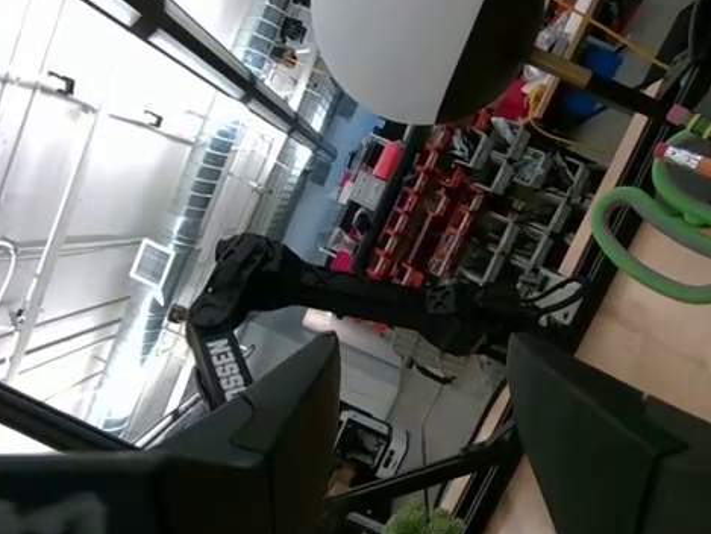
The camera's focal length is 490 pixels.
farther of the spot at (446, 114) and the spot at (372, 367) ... The spot at (372, 367)
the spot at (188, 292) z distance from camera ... 4.55 metres
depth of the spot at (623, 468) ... 0.06 metres
